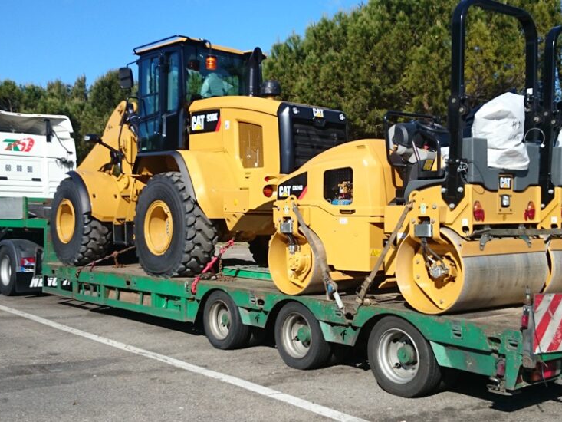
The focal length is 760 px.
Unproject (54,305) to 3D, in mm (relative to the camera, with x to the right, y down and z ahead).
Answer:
(-3765, 1579, 12896)

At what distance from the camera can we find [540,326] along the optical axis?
5438 millimetres

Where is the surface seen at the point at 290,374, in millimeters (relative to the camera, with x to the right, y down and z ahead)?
(97, 1575, 7343)

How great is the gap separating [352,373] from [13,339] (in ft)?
14.9

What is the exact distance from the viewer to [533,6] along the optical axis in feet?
58.0

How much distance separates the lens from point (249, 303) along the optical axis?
8155mm

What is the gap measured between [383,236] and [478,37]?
1230 centimetres

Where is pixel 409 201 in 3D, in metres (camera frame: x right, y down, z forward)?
(1.11, -0.08, 6.51)

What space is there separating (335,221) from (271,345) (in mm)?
2157

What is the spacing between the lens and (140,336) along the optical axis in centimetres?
970

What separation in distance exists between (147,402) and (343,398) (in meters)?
1.64

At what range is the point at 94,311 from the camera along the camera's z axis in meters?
12.1

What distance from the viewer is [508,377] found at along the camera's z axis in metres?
5.50

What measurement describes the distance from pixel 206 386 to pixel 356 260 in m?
1.81

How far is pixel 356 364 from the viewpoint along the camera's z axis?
778 centimetres

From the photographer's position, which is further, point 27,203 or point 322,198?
point 27,203

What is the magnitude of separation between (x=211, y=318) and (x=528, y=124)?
419 centimetres

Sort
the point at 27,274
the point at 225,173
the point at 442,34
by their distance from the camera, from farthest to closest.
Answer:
the point at 442,34, the point at 27,274, the point at 225,173

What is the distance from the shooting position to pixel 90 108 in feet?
133

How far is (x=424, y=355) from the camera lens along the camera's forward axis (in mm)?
6131

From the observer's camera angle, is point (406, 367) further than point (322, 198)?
No

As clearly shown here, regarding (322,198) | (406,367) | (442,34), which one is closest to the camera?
(406,367)

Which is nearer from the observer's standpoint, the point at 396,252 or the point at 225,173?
the point at 396,252
